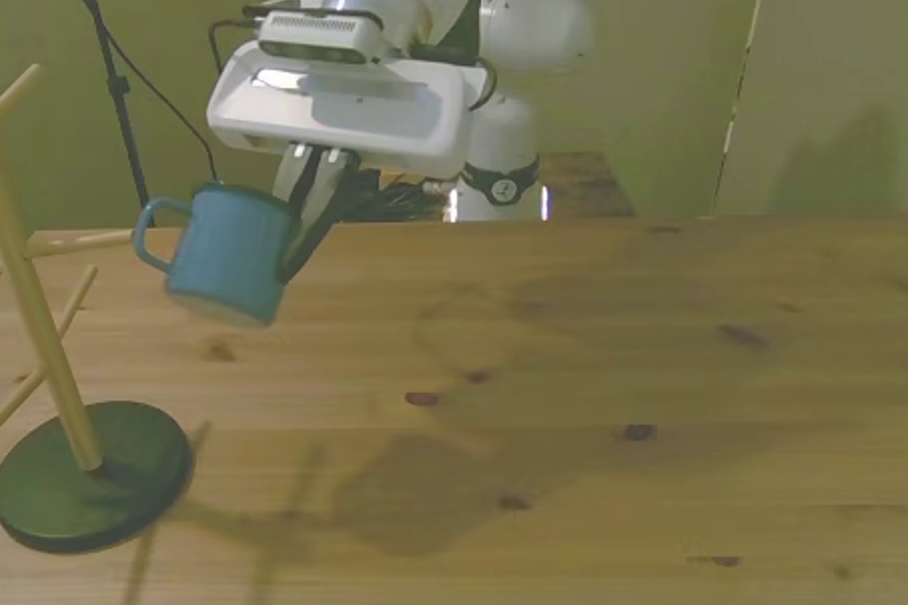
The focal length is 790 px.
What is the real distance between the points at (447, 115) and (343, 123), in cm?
7.5
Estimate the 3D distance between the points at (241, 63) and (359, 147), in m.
0.127
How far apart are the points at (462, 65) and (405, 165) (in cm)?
8.1
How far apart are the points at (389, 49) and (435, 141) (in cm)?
8.5
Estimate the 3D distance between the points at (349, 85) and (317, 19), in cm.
5.2
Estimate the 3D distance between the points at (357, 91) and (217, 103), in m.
0.110
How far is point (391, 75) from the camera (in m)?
0.552
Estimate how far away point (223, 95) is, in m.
0.591
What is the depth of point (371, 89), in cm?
55.6
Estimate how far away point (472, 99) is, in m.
0.542
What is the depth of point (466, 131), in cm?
53.8
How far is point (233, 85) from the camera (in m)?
0.592
